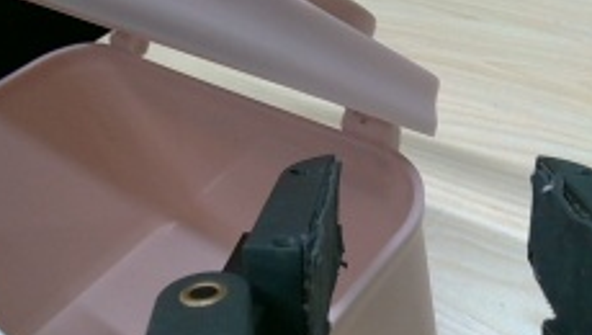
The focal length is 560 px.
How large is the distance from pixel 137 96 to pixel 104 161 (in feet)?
0.17

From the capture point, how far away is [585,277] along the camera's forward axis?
73 millimetres

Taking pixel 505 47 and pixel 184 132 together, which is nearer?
pixel 184 132

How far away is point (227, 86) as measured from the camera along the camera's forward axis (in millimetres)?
475

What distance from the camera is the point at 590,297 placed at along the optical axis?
0.235ft

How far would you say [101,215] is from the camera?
13.35 inches

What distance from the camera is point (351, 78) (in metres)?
0.16

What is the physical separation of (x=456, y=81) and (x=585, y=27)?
0.399 feet

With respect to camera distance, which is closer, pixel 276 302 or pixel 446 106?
pixel 276 302

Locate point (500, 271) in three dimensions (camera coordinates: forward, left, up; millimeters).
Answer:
(280, -106, -55)

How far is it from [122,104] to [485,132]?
0.22 metres

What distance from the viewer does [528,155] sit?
0.33 metres

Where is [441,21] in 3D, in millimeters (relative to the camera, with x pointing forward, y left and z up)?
(471, -126, 126)

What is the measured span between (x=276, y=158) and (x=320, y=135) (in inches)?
1.63

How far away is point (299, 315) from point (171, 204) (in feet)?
0.96

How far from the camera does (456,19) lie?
0.47m

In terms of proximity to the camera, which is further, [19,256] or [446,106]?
[446,106]

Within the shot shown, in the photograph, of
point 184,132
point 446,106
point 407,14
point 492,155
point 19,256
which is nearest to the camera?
point 184,132

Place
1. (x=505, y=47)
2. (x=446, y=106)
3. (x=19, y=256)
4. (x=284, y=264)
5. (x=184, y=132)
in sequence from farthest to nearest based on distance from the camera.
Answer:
(x=505, y=47)
(x=446, y=106)
(x=19, y=256)
(x=184, y=132)
(x=284, y=264)

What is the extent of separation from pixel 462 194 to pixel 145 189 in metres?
0.19

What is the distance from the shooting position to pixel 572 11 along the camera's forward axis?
435mm

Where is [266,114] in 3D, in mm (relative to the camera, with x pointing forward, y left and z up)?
(213, 10, 20)

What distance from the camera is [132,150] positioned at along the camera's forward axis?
0.33m
